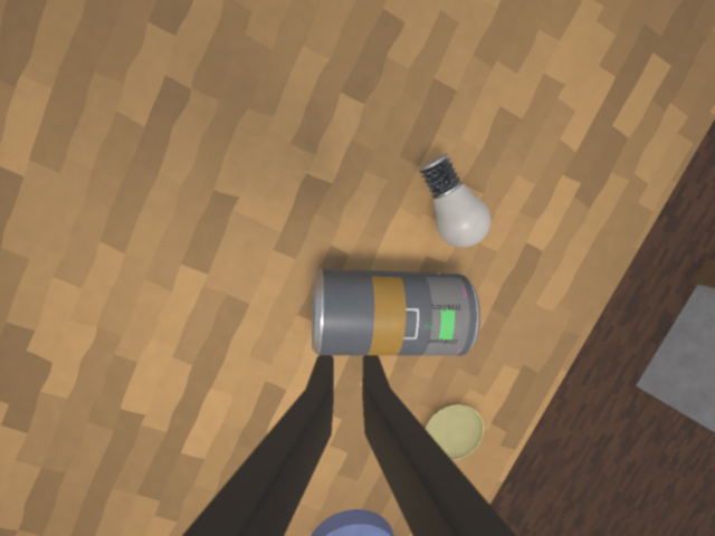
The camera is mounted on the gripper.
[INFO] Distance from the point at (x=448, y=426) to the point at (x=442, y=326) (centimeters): 14.7
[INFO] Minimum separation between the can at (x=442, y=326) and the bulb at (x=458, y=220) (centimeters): 2.1
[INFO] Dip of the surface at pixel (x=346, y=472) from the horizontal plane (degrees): 0
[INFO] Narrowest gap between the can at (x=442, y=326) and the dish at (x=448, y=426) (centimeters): 6.9
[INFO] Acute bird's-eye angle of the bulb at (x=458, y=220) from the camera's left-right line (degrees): 59
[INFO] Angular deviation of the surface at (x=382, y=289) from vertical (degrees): 42
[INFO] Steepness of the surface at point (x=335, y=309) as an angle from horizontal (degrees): 20
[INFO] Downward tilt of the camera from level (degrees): 75
